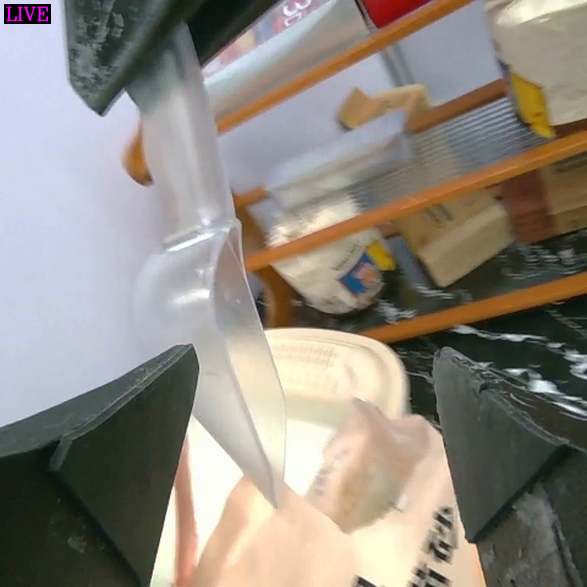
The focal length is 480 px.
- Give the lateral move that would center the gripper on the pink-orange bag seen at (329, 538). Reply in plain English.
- Should be 0.3in to the right.
